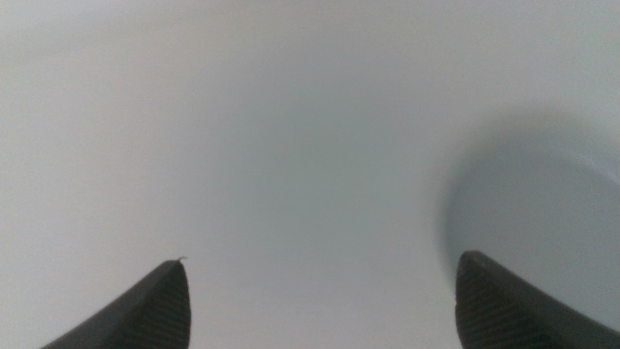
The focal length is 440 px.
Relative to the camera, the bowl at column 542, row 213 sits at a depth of 36.5 cm.
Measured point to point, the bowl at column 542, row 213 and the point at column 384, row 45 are 20.5 cm apart.
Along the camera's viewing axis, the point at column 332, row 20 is 42.7 cm out.
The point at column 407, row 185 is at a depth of 38.2 cm.
